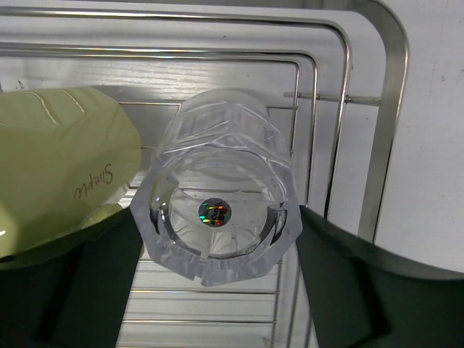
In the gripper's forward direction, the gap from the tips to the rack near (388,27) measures 1.7 cm.
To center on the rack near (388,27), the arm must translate right.
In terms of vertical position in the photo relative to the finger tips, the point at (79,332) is further down.
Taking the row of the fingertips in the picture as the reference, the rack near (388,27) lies above it.
